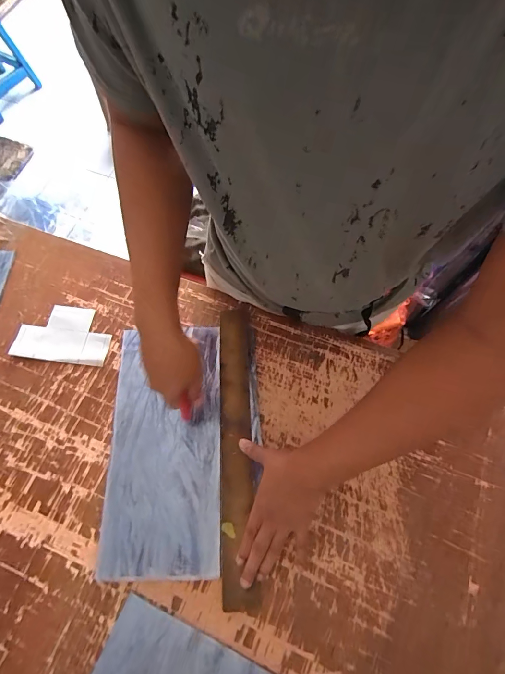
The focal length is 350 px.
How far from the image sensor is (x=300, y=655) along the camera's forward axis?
1.463ft

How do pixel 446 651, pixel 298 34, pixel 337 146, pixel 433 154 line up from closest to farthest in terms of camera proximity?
1. pixel 298 34
2. pixel 433 154
3. pixel 337 146
4. pixel 446 651

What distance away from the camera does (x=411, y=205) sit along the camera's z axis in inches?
9.90

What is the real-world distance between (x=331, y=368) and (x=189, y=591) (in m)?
0.39

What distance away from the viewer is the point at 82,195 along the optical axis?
6.373 feet

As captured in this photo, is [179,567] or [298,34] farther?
[179,567]

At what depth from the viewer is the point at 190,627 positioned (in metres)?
0.46

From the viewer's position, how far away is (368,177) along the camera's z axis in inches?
9.48

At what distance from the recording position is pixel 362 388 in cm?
58.2

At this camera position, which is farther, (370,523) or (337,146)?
(370,523)

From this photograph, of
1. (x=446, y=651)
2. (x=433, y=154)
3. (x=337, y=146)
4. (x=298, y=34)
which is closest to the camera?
(x=298, y=34)

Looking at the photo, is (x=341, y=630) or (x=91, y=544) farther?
(x=91, y=544)

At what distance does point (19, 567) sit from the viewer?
0.50m

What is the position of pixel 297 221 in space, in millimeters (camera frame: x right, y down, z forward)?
(40, -103, 311)

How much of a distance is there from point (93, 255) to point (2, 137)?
218.9 cm

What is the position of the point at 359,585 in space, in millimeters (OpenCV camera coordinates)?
(146, 337, 474)

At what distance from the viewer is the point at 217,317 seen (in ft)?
2.08

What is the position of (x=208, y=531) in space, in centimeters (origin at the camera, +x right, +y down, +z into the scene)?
(-6.3, 27.5, 49.3)

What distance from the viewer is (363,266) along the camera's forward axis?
1.185 feet

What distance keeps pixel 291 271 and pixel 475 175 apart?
20.6 cm

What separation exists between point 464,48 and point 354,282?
0.24 m

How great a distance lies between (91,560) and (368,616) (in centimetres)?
38.7

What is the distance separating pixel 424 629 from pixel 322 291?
45.6 cm
